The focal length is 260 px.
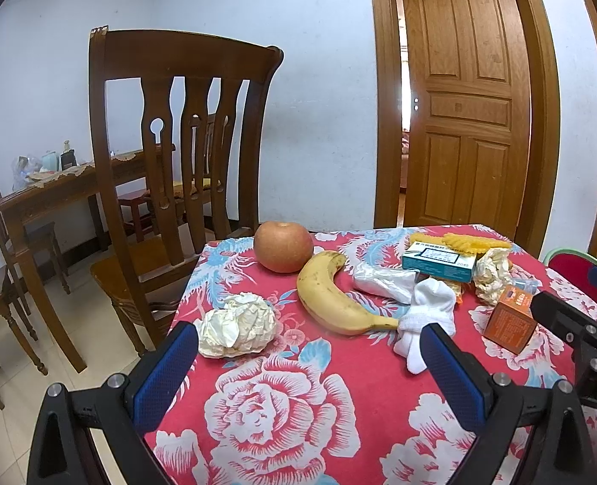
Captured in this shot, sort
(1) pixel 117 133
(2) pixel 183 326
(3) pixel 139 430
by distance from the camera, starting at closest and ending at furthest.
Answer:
(3) pixel 139 430 → (2) pixel 183 326 → (1) pixel 117 133

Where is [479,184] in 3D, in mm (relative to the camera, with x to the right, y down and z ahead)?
(1073, -352, 1275)

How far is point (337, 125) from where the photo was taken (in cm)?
129.1

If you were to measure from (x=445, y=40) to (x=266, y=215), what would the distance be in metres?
1.671

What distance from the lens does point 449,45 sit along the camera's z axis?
106.3 centimetres

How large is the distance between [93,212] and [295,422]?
92.54 inches

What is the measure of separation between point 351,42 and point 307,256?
4.293 feet

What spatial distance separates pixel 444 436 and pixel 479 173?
158.6cm

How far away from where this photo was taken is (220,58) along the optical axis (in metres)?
0.366

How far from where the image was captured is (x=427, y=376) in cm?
17.4

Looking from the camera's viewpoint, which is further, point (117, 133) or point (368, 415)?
point (117, 133)

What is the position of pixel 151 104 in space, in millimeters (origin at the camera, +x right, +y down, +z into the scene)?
(-231, -214, 322)

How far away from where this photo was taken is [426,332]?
0.101m

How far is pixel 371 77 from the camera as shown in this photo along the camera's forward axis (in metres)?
1.094

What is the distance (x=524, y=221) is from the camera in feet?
3.493

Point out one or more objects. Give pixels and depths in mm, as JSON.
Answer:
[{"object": "crumpled paper ball", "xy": [237, 324], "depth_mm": 189}]

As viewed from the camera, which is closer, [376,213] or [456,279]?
[456,279]

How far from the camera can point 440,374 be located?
8.3 cm
